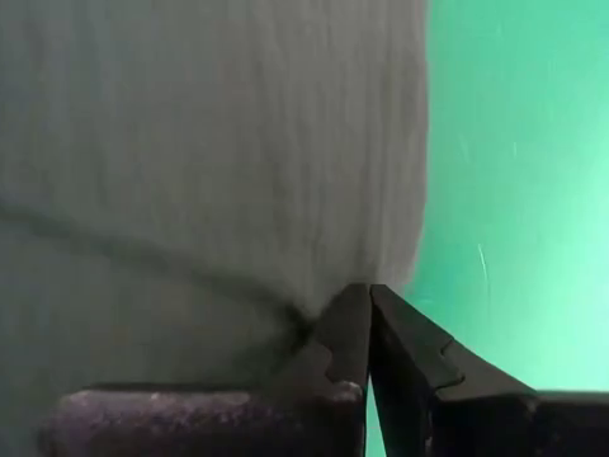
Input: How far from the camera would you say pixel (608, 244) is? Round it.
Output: Approximately 14 centimeters.
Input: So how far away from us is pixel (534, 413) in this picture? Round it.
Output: Approximately 3 centimeters.
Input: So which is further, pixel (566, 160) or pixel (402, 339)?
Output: Pixel (566, 160).
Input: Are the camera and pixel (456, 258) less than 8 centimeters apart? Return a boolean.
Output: False
